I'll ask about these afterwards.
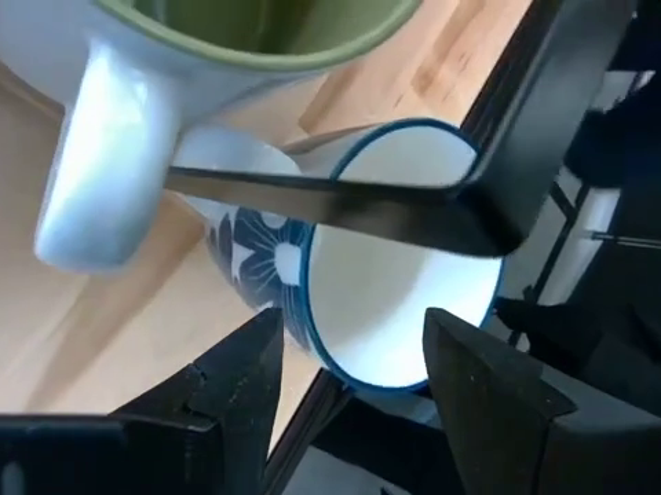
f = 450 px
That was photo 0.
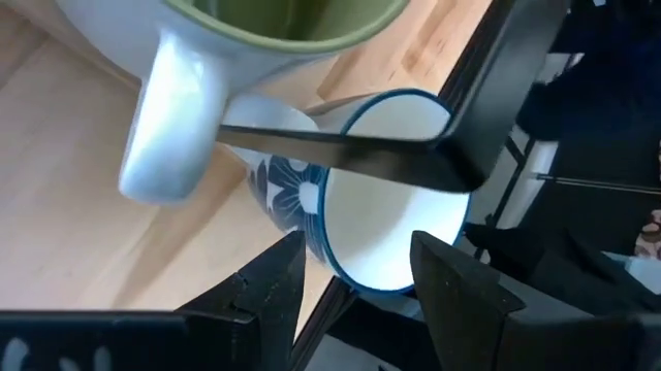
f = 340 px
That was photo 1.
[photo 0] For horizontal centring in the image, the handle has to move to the right.
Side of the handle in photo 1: left.
